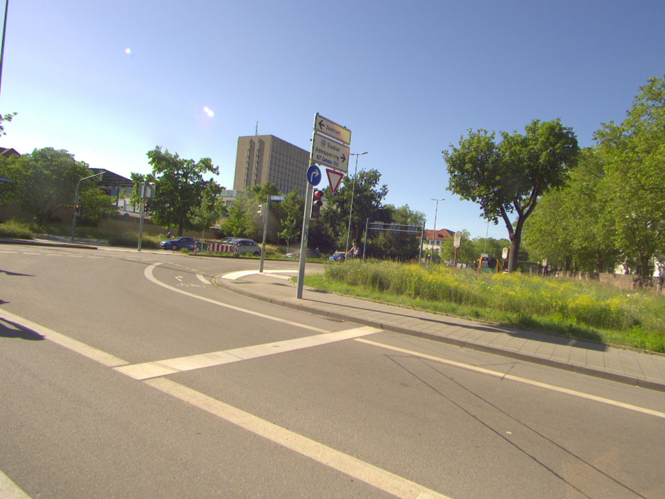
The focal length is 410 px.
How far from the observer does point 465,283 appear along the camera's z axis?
15187 mm

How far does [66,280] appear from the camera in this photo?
1095cm

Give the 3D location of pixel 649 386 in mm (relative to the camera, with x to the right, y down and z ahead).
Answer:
(5420, 2256, 6777)

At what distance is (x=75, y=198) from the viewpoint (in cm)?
3965

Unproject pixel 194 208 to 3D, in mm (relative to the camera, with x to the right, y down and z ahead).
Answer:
(-18471, -5279, 55862)

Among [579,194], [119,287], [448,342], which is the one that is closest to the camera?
[448,342]

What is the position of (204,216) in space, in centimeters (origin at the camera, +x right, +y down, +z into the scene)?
(-1430, -353, 4660)

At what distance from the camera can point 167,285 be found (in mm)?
12813

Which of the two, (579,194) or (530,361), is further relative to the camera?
(579,194)

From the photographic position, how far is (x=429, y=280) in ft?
45.5

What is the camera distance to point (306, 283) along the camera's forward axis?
51.1 ft

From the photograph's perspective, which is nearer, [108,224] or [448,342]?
[448,342]

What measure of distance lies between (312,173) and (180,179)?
1849 inches

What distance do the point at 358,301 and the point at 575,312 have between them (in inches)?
247

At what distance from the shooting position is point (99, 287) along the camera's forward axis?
10679 millimetres

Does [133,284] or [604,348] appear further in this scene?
[133,284]

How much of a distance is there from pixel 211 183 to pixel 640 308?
51.6m

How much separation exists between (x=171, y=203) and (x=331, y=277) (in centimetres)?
4098

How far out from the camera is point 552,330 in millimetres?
10428

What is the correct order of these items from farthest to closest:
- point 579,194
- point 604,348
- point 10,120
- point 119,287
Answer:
point 10,120 → point 579,194 → point 119,287 → point 604,348

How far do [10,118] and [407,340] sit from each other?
7223 cm

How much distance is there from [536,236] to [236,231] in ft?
140

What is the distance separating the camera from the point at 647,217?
1295 inches
